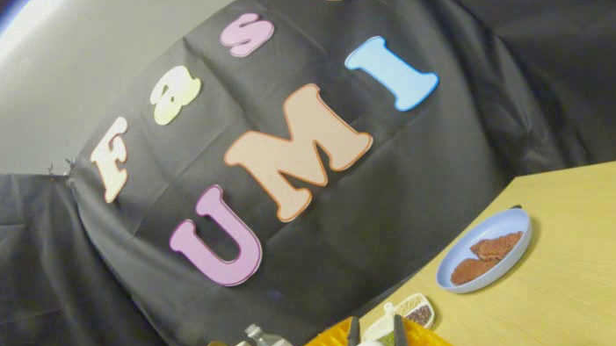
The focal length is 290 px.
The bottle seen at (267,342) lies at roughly 43 cm from the camera.
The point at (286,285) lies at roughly 84 cm from the camera.
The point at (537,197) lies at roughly 43 cm from the camera.
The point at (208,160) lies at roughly 93 cm from the camera.
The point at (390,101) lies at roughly 80 cm from the camera.
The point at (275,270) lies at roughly 85 cm from the camera.
